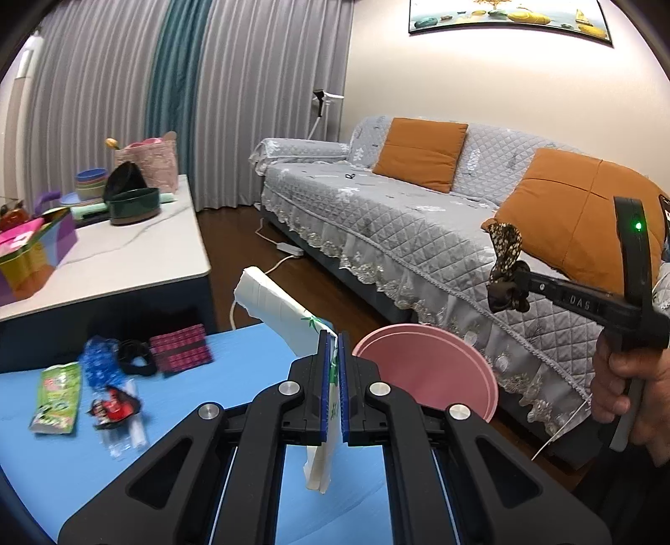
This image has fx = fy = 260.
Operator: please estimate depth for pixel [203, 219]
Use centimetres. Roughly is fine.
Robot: about 173 cm
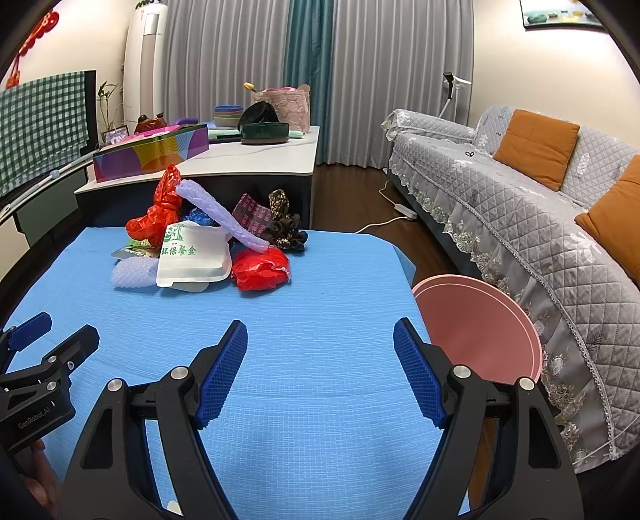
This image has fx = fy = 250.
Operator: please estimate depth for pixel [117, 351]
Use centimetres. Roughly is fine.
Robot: about 19 cm
